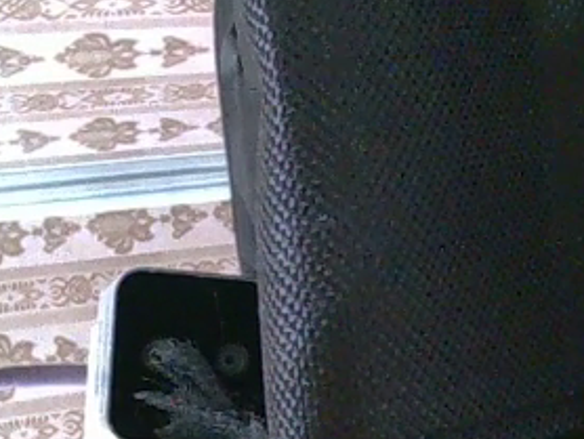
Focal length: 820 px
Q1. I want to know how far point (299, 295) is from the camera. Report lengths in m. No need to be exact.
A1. 0.08 m

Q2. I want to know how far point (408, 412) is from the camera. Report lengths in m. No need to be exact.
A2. 0.08 m

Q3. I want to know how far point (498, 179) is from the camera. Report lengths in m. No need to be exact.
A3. 0.09 m

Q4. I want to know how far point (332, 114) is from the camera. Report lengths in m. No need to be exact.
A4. 0.08 m

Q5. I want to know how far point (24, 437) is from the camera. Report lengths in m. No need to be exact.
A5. 0.81 m

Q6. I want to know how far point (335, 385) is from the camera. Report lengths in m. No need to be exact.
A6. 0.08 m

